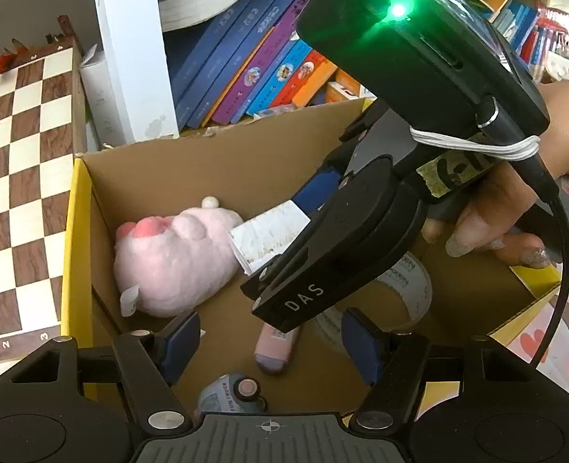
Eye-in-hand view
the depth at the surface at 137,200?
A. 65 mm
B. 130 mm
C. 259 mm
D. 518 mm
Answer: C
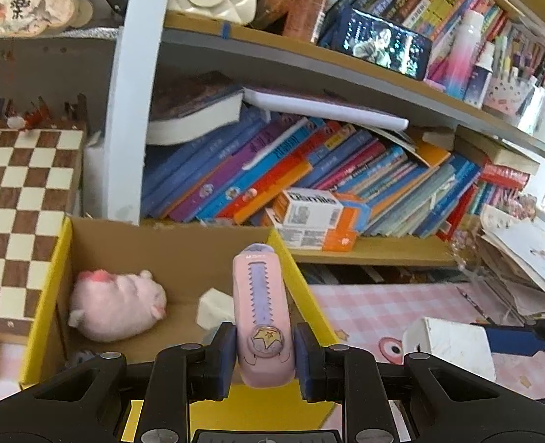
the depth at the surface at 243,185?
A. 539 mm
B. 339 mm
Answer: A
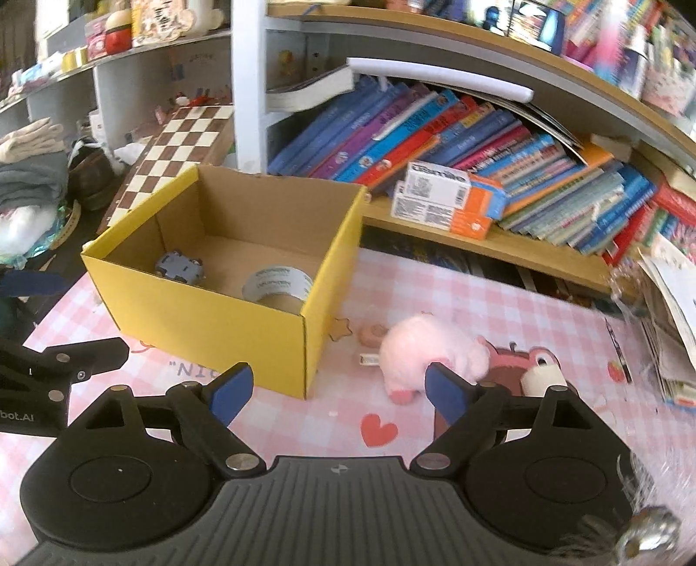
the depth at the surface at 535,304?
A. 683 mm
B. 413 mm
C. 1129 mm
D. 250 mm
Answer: B
